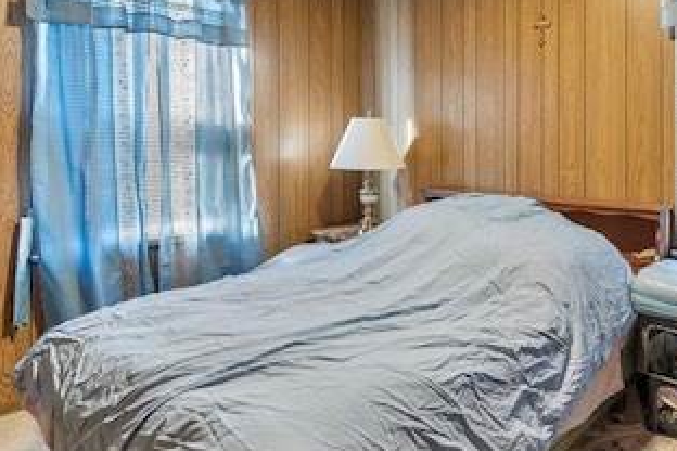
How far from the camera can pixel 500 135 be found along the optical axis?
10.9 feet

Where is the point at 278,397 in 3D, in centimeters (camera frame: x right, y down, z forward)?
(-13, 43, 163)

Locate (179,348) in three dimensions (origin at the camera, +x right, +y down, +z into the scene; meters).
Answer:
(-0.46, 0.36, 2.02)

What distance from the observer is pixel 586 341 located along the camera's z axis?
80.9 inches

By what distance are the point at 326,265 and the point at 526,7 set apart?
1834 millimetres

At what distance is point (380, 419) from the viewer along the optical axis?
4.97ft

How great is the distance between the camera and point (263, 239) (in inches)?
153

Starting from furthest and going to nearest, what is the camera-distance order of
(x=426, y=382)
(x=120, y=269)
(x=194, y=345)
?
(x=120, y=269) > (x=194, y=345) > (x=426, y=382)

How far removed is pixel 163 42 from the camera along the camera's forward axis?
324 centimetres

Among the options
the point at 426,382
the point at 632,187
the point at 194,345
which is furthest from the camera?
the point at 632,187

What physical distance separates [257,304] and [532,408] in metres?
1.12

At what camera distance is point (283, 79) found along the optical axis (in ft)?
12.5

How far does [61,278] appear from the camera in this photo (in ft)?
10.3

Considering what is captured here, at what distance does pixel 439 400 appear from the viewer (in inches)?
63.8

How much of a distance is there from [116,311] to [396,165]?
1.78 m

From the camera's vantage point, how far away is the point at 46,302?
124 inches

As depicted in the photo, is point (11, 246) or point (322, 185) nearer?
point (11, 246)

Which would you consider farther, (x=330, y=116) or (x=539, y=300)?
(x=330, y=116)

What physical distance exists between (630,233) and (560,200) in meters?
0.41

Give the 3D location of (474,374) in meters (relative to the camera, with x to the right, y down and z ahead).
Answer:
(0.42, 0.43, 1.73)

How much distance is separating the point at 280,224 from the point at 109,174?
112 cm

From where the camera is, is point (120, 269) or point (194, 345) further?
point (120, 269)

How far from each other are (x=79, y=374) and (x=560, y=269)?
1.68 meters
